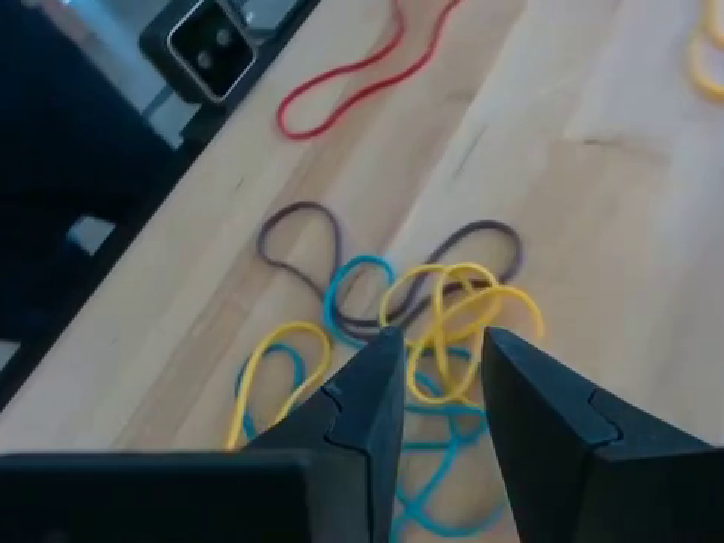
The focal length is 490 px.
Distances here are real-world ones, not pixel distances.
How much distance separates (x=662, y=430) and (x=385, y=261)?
0.464 ft

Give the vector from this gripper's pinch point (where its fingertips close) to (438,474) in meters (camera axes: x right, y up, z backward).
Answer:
(0.004, -0.044, -0.042)

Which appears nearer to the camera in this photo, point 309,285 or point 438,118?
point 309,285

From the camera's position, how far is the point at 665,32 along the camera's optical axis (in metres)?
0.204

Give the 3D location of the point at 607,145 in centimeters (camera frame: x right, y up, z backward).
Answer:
(9.7, 5.0, -18.7)

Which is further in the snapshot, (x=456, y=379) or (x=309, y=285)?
(x=309, y=285)

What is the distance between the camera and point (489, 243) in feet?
0.605

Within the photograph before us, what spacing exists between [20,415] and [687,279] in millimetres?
275

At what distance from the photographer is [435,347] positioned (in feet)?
0.557

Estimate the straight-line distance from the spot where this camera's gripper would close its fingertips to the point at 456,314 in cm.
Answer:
6.7

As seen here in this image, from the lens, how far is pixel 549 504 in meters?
0.070

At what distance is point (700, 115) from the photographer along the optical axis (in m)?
0.177

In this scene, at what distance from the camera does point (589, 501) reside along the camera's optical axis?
5.8 centimetres

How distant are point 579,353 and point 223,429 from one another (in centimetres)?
13.0

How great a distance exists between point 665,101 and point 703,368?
0.111m

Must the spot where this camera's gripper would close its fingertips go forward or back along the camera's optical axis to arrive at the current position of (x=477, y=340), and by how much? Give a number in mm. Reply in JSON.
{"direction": "forward", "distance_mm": 57}

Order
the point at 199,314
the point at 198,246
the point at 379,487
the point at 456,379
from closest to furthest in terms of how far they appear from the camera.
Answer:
the point at 379,487 < the point at 456,379 < the point at 199,314 < the point at 198,246

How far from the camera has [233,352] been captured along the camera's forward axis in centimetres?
20.4

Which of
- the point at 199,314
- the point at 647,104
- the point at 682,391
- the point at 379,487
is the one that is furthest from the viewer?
the point at 199,314

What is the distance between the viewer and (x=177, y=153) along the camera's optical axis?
11.42 inches

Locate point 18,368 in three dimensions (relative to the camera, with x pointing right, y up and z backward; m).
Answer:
(-0.162, -0.046, -0.247)

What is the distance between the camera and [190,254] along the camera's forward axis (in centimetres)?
24.3

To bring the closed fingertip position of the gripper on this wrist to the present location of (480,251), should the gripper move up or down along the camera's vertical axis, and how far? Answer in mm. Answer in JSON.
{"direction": "up", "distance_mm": 26}

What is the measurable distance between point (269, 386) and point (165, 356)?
56mm

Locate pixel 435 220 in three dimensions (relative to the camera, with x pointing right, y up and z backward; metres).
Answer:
(0.030, 0.021, -0.199)

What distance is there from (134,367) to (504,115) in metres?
0.195

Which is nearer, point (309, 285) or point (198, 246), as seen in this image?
point (309, 285)
